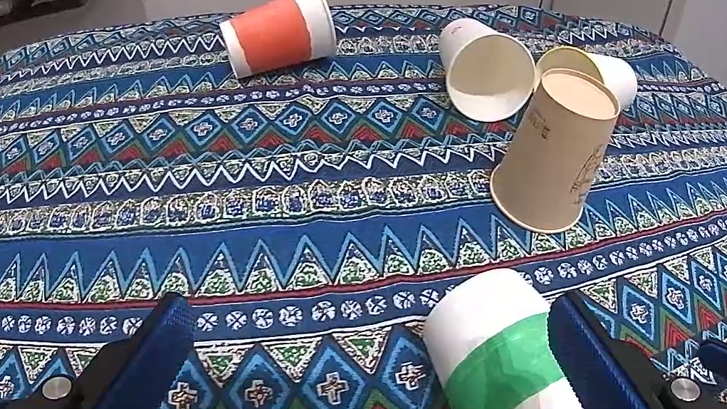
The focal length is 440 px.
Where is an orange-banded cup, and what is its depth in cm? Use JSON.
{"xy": [285, 31], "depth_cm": 35.2}
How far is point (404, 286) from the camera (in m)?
0.230
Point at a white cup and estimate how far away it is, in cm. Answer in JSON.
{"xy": [490, 70], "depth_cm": 34.1}
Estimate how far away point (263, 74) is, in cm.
38.7
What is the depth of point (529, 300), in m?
0.163
